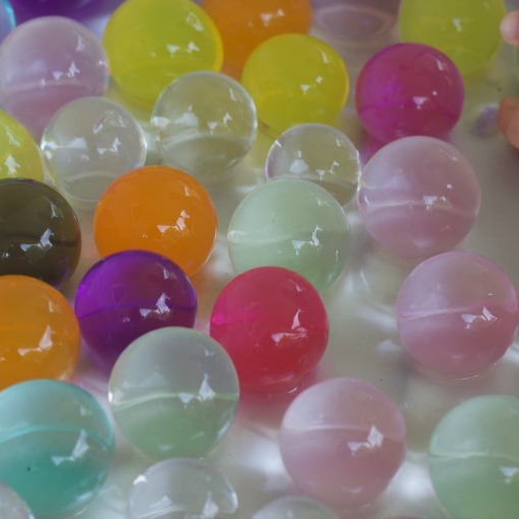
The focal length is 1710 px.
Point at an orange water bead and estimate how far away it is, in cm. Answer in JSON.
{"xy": [12, 335], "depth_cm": 57.1}
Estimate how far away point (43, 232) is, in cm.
60.2
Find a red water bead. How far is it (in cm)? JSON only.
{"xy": [271, 328], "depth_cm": 57.8}
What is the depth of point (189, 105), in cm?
64.4
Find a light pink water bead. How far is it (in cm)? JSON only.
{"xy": [343, 441], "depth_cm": 55.0}
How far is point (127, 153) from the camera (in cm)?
63.9
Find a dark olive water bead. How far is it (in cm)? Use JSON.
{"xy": [15, 233], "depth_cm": 59.8}
